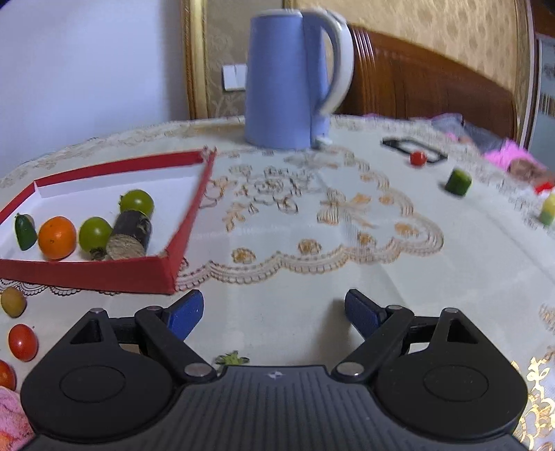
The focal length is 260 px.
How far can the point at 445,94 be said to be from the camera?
3.235ft

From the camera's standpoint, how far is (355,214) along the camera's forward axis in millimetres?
240

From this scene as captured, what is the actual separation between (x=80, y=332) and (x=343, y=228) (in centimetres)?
20.5

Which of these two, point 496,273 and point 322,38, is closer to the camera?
point 496,273

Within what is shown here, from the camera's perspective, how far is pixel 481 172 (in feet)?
1.183

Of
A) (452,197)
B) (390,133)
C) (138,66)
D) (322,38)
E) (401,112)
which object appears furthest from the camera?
(401,112)

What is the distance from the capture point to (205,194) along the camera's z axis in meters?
0.274

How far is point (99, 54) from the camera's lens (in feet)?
1.998

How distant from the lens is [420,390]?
4.4 cm

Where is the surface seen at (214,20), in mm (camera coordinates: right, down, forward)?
(-203, -700, 627)

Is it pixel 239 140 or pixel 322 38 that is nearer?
pixel 322 38

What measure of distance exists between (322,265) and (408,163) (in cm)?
28.0

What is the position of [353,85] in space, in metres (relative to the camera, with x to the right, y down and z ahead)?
(0.304, -0.577, 0.870)

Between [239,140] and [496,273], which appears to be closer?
[496,273]

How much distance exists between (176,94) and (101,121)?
1.014ft

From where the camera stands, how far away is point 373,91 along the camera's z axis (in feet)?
2.829

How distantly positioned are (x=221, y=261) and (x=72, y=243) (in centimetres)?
14.9

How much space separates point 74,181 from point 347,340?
0.383m

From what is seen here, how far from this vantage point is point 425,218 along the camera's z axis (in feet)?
0.771

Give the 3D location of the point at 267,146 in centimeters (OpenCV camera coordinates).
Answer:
(-1.2, -13.5, 39.2)

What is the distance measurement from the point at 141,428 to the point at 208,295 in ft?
0.429

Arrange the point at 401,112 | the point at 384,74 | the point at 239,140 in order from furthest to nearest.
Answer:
the point at 401,112 > the point at 384,74 > the point at 239,140

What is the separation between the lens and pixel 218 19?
0.630 meters
